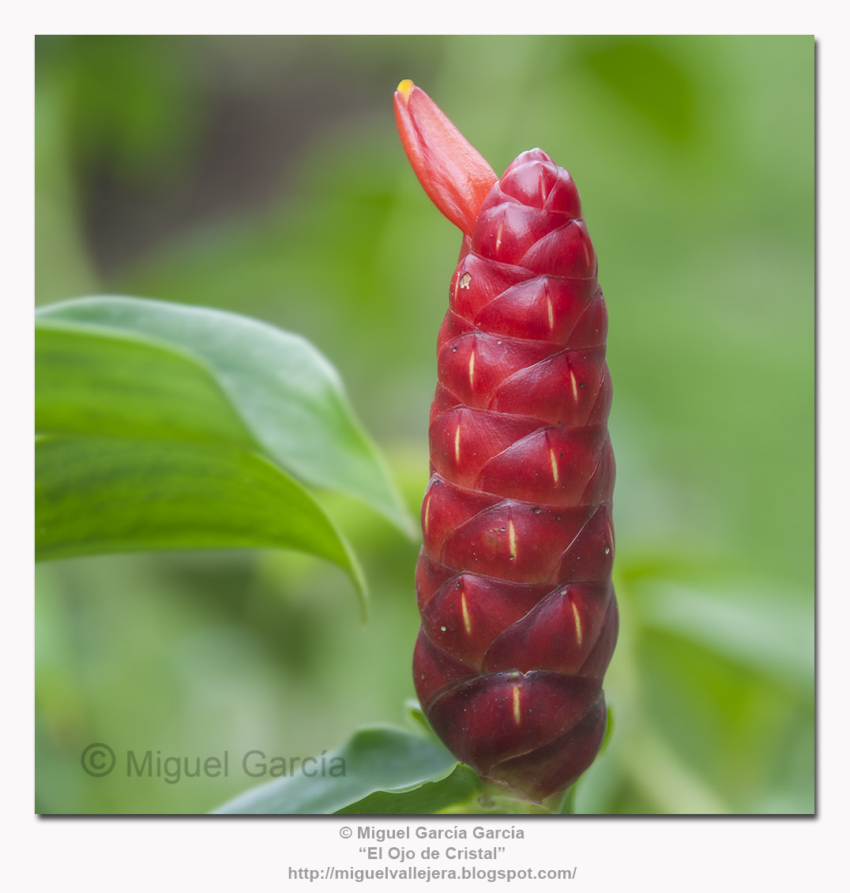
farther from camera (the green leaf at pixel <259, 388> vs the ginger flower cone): The green leaf.
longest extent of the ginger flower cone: 10.8 cm.
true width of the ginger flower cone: 2.7 cm.
